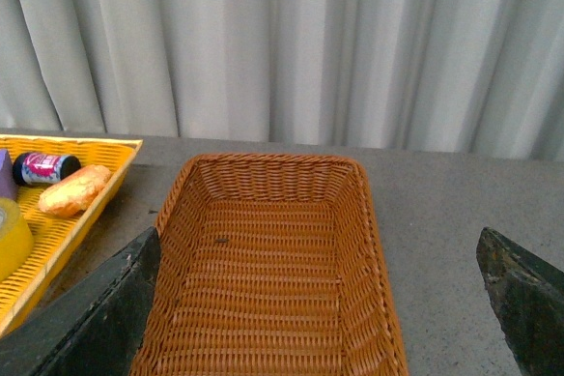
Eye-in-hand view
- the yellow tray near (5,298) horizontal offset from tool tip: Left by 30.0 centimetres
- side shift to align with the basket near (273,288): Left by 1.5 centimetres
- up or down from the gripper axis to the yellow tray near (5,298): Down
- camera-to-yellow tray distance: 40.4 centimetres
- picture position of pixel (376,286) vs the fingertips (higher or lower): Lower
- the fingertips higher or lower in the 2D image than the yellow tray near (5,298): Higher
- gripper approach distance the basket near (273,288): 20.4 centimetres
